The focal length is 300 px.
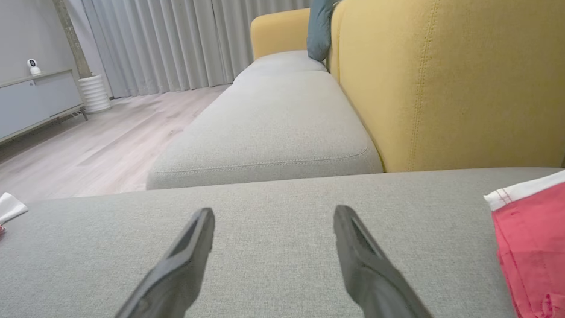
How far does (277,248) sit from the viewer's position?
31.3 cm

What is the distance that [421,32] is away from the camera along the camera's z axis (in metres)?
0.521

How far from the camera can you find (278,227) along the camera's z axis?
1.146 ft

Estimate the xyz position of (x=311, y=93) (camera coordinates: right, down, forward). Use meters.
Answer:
(0.102, -0.230, 1.097)

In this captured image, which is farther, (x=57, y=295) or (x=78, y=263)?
(x=78, y=263)

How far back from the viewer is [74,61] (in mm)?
3188

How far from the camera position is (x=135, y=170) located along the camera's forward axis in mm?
1594

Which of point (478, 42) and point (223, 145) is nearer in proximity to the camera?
point (478, 42)

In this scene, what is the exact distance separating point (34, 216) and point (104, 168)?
1.352 meters

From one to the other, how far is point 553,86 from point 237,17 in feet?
11.760

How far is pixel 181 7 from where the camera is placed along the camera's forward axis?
11.667 ft

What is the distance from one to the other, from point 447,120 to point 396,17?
22.7 centimetres

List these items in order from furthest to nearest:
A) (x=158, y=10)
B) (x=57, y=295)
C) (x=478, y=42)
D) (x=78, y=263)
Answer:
(x=158, y=10), (x=478, y=42), (x=78, y=263), (x=57, y=295)

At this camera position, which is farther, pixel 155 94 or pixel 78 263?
pixel 155 94

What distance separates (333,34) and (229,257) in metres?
1.614

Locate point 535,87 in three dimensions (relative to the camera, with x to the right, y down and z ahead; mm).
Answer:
(412, -117, 502)

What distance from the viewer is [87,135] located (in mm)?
2406

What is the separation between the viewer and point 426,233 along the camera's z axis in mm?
316

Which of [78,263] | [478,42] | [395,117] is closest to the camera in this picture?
[78,263]

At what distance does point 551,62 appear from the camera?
487 mm

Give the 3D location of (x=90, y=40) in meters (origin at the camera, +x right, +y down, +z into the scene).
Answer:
(-2.327, -1.430, 3.614)

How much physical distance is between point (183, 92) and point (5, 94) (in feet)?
6.085

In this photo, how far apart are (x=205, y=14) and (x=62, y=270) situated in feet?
12.403
